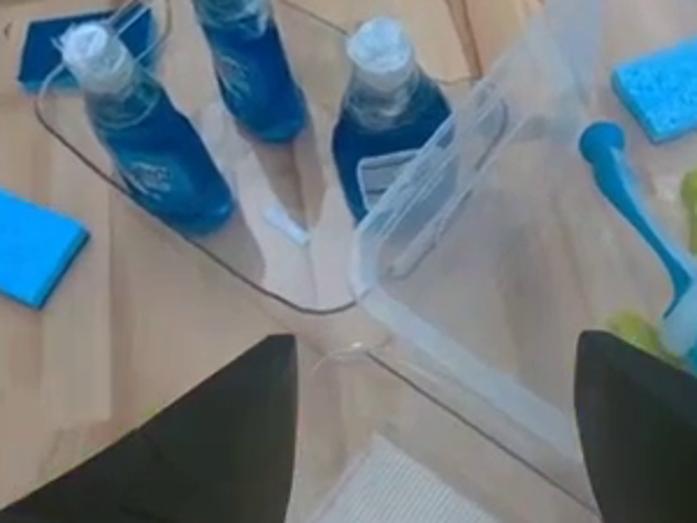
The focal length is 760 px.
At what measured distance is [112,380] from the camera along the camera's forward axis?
19.11 inches

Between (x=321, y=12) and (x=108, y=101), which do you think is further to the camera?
(x=321, y=12)

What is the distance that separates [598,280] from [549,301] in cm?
3.4

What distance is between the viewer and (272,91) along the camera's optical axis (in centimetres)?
50.5

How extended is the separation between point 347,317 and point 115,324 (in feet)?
0.506

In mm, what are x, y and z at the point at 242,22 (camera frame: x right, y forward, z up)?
(-63, 450, 144)

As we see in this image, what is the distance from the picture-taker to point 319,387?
1.523 feet

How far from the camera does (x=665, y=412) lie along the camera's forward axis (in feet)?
0.259

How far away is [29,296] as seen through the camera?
1.662 feet

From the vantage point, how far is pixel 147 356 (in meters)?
0.489

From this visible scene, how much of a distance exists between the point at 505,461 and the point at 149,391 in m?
0.221

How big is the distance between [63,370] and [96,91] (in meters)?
0.191

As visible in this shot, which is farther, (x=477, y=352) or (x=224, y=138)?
(x=224, y=138)

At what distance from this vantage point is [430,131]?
0.406m

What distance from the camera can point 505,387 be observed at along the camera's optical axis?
0.994 ft

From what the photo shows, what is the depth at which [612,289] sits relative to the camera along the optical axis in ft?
1.523

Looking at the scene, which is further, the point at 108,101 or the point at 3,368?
the point at 3,368

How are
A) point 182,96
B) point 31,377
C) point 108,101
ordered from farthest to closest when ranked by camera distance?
point 182,96 → point 31,377 → point 108,101

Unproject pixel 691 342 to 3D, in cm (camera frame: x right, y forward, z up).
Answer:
(13.1, 28.4, -3.1)

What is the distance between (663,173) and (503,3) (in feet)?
0.619

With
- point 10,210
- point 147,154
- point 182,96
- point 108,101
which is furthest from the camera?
point 182,96

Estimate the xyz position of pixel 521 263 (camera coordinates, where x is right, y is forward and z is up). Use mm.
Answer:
(111, 480, -1)

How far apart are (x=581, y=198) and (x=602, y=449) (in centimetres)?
42.4
